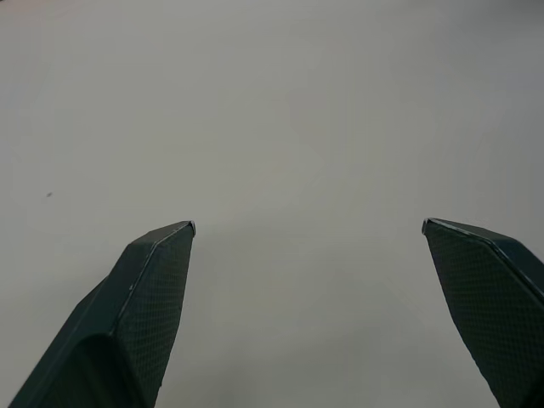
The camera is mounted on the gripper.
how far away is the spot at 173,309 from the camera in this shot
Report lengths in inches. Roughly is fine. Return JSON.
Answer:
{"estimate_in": 3}
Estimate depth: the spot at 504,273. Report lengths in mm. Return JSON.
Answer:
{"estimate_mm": 66}
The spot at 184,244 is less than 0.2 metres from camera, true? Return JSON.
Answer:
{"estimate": true}
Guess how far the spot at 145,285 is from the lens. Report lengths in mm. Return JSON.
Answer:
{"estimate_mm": 64}
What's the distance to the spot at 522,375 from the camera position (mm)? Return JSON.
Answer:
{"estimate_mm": 63}
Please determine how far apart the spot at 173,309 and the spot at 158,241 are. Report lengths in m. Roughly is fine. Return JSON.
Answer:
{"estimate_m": 0.02}
